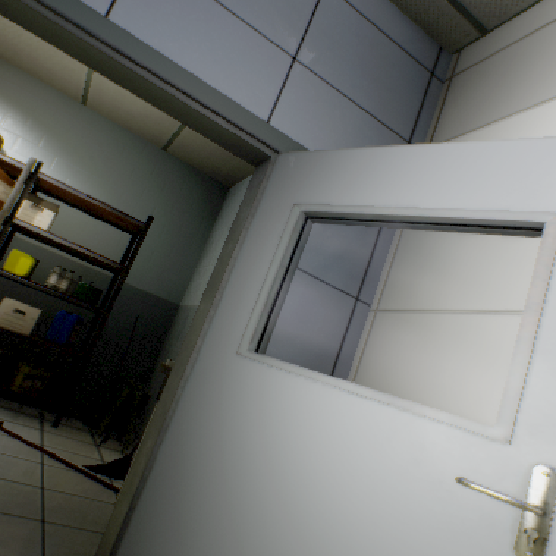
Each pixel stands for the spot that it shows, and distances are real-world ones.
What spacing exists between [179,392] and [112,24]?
61.8 inches

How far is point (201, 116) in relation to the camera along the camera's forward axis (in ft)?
7.12

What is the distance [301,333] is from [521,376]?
47.6 inches

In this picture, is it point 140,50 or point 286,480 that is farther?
point 140,50

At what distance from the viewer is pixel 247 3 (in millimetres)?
2287

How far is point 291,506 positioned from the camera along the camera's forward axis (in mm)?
1469

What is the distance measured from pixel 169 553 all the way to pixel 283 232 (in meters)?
1.27

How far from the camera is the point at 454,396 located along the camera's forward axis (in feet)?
5.94

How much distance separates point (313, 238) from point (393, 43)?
1.28 metres

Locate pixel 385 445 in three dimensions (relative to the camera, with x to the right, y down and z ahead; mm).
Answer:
(318, 496, 1380)

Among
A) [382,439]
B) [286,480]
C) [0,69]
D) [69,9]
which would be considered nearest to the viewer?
[382,439]

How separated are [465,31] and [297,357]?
2093mm

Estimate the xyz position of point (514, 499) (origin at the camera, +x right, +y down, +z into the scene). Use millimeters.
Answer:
(551, 516, 1080)

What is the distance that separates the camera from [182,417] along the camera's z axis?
6.17 ft

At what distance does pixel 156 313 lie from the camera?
5712 millimetres

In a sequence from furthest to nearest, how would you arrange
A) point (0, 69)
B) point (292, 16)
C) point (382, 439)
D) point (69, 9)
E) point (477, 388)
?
point (0, 69) > point (292, 16) > point (69, 9) > point (477, 388) > point (382, 439)

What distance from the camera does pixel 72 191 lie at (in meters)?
4.69

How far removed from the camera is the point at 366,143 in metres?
2.57

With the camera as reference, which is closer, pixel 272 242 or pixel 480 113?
pixel 272 242

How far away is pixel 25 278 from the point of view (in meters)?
4.90

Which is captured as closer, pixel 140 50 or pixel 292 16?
pixel 140 50

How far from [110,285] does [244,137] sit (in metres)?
3.75

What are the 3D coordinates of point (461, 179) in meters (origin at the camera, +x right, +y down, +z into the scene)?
(0.63, -0.33, 1.59)
